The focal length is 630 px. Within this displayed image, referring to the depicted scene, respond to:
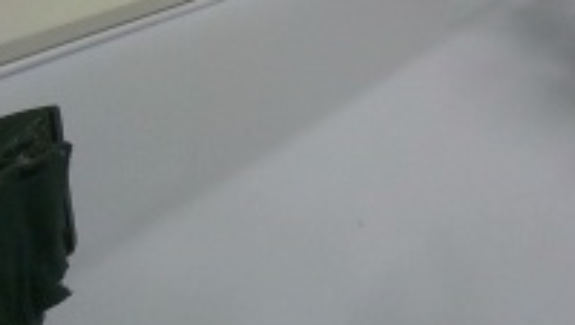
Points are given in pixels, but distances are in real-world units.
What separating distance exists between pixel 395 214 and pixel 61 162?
0.160 m

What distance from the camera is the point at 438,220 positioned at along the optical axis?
0.229 metres

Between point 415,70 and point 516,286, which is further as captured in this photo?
point 415,70

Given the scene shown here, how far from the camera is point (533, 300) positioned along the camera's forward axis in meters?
0.212

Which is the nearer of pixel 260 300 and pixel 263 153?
pixel 260 300

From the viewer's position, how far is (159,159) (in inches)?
8.61

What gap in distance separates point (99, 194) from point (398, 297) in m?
0.101

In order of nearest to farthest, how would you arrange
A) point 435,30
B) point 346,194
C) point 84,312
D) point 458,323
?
point 84,312 < point 458,323 < point 346,194 < point 435,30

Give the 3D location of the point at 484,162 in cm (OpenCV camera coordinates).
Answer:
(8.2, 0.0, 25.8)

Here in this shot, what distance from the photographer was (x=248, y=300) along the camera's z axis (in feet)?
0.619

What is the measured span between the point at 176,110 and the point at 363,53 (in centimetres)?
10.2

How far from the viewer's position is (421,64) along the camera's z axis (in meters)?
0.298

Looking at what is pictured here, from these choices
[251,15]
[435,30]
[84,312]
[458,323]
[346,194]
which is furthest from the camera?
[435,30]

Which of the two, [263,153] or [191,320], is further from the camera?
[263,153]

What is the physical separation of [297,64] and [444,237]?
0.331ft

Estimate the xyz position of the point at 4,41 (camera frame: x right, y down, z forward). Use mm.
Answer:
(-99, -43, 221)

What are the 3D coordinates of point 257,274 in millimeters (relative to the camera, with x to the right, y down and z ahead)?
(-9, 34, 196)

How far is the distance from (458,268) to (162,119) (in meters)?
0.119

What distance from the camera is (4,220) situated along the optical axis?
0.240 feet

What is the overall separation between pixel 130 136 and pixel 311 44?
10.4cm

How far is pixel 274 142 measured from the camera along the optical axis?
238 mm

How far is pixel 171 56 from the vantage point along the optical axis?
259 mm

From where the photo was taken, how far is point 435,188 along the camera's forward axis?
240mm
